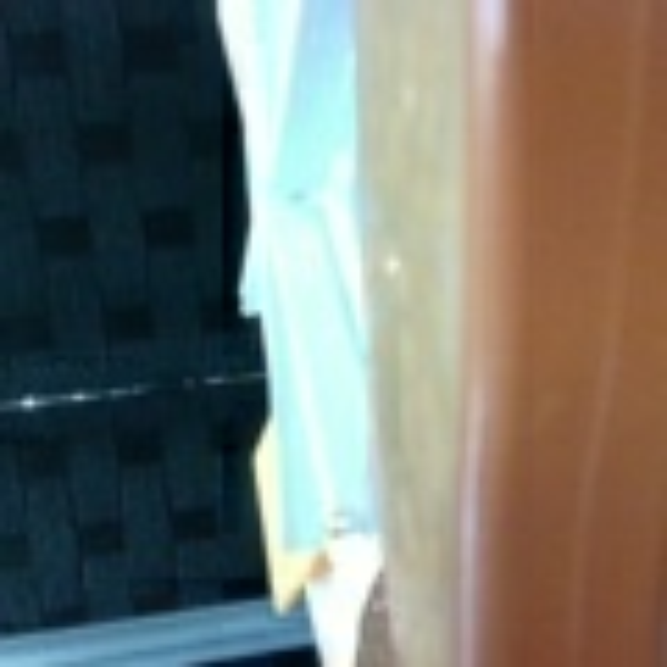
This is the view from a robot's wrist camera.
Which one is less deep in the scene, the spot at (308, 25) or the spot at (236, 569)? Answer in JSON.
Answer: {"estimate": "spot at (308, 25)"}
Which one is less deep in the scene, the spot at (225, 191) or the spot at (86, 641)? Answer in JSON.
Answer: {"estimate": "spot at (86, 641)"}
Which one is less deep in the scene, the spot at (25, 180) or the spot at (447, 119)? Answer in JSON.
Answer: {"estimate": "spot at (447, 119)"}
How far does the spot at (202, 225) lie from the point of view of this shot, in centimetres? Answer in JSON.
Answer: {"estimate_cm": 62.7}
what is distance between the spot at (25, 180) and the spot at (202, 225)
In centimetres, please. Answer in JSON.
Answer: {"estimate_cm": 12.3}
